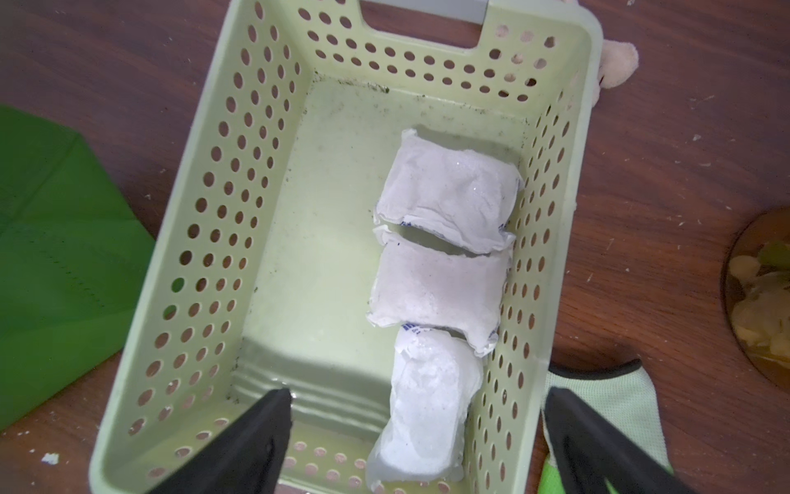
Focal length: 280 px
The white ice pack at 451,191 sits 19.7 cm from the camera.
With respect to the gripper tips, the lateral displacement of the pale green basket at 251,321 is 12.6 cm to the left.
Only counting the approach direction, the pale green basket is forward of the fingertip plane by 11.1 cm.
